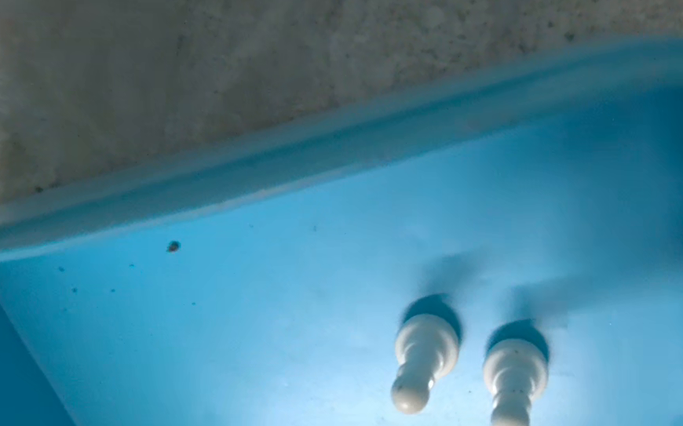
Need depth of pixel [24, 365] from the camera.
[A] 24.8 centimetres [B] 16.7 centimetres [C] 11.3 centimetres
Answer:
B
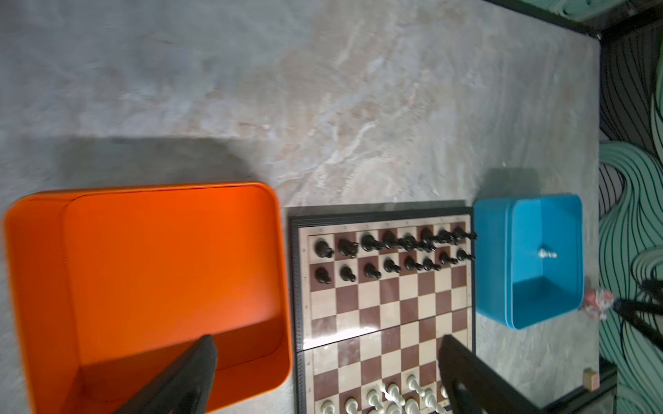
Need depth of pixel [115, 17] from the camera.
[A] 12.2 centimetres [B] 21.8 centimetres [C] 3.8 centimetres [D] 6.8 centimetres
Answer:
B
